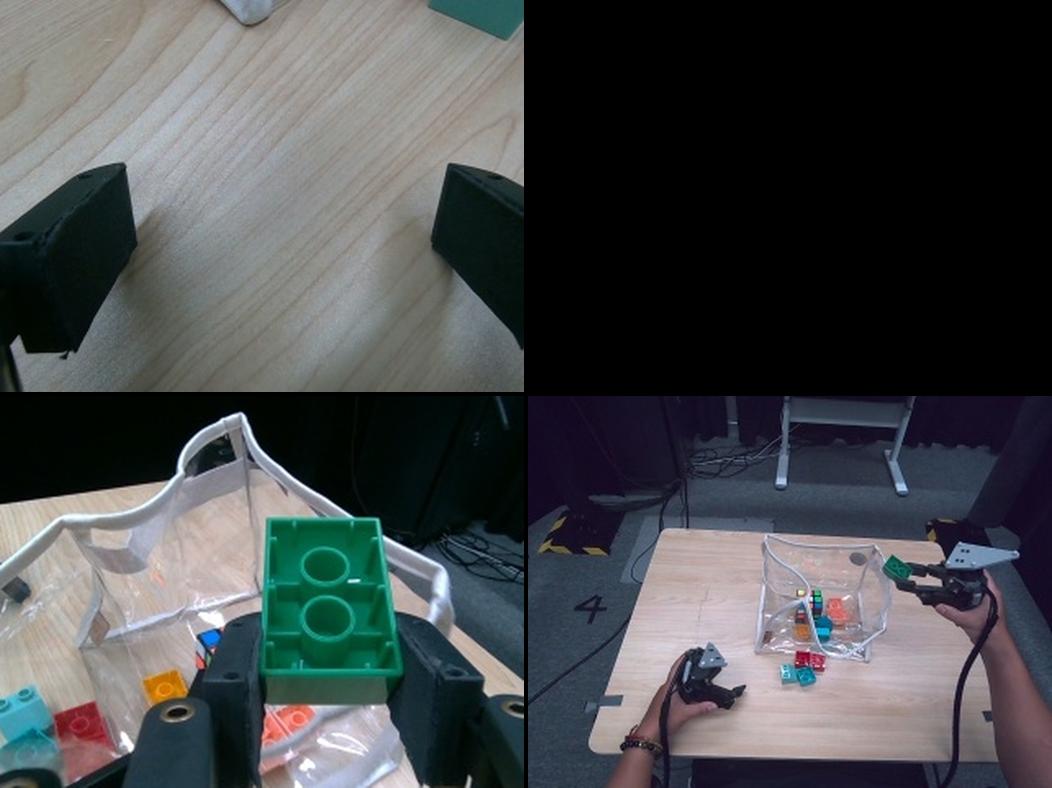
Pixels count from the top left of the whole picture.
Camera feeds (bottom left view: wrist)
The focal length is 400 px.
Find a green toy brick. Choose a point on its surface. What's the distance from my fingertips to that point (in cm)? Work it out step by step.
Where the fingertips would meet: pixel (324, 639), depth ~ 11.2 cm
Green toy brick: pixel (326, 611), depth ~ 9.2 cm
Forward = object depth - fingertip depth = 9.2 - 11.2 = -2.0 cm
Right of the fingertips ~ -0.1 cm
Down from the fingertips ~ -0.8 cm
Straight-line distance = sqrt(forward**2 + right**2 + down**2) = sqrt((-2.0)**2 + (-0.1)**2 + (-0.8)**2) = 2.2 cm
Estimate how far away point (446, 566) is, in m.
1.70
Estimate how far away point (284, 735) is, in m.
0.32
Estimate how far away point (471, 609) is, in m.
1.52
